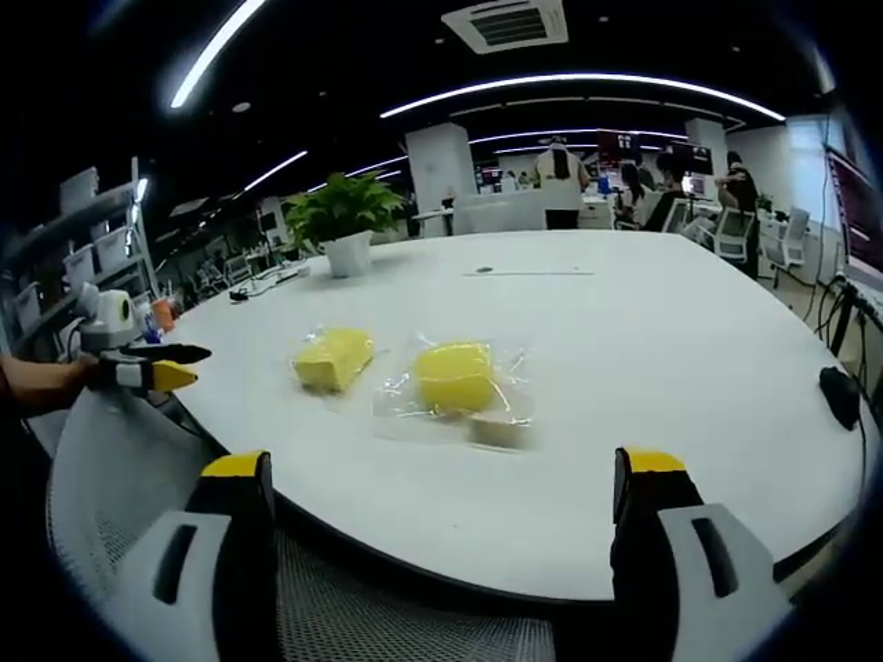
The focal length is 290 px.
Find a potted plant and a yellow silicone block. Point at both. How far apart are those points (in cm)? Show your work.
Potted plant: pixel (335, 217), depth ≈ 73.7 cm
Yellow silicone block: pixel (455, 373), depth ≈ 25.4 cm
Gap across the image ≈ 47.0 cm
Depth gap = 73.7 − 25.4 = 48.3 cm
Straight-line distance = √(gap across the image² + depth gap²) = √(47.0² + 48.3²) = 67.4 cm
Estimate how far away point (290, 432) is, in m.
0.263
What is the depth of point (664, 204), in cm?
140.8
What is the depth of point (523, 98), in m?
3.613
